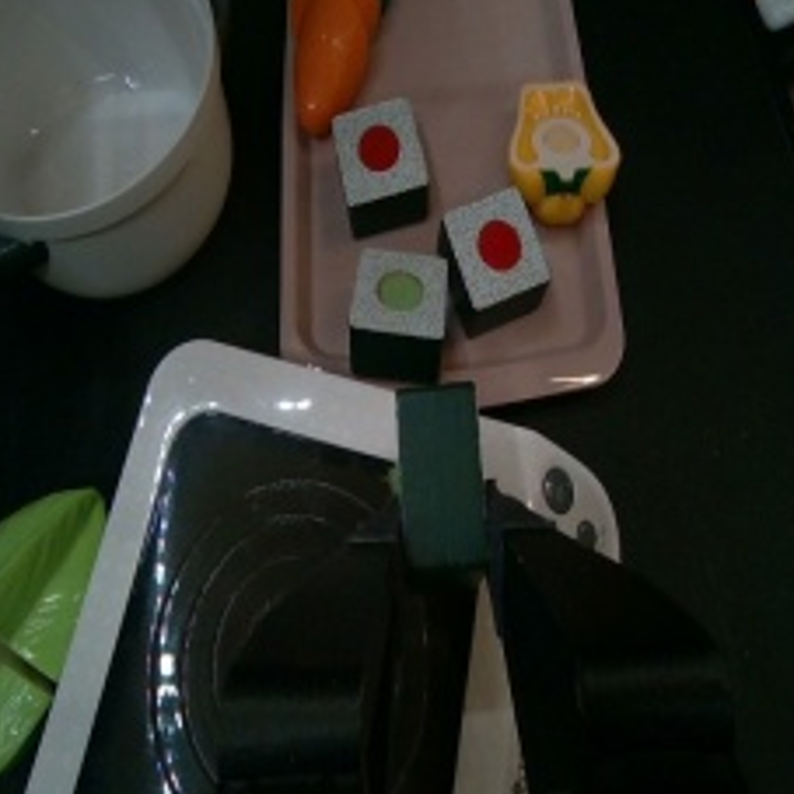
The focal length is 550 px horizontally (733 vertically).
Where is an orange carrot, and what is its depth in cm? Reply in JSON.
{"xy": [334, 33], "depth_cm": 27.3}
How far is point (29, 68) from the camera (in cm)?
26.8
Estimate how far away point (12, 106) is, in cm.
26.6
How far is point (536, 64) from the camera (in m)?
0.302
